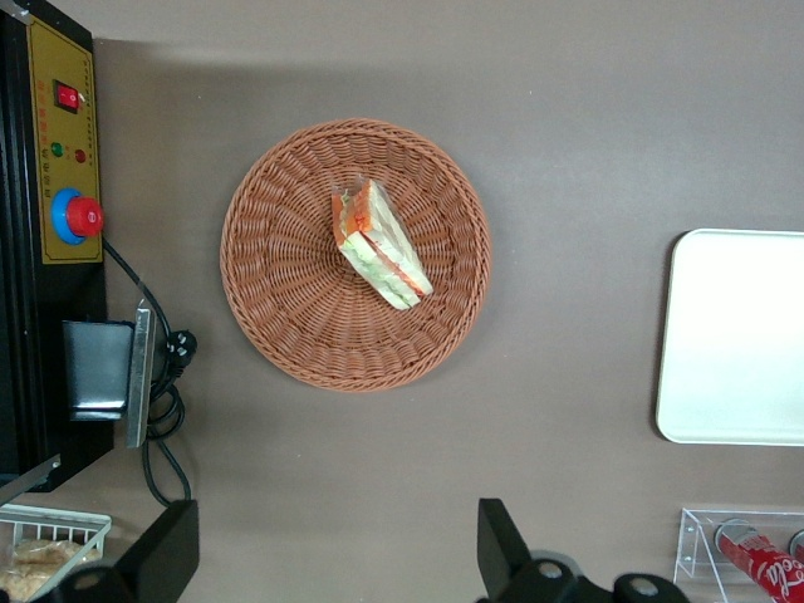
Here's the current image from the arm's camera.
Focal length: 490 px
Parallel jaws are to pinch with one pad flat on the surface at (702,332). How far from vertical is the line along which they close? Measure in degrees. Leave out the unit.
1
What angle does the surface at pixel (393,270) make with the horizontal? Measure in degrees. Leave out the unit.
52
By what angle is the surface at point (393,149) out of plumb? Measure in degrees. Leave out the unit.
32
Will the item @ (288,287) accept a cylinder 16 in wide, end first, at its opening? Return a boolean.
False
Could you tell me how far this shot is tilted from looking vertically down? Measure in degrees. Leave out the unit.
6
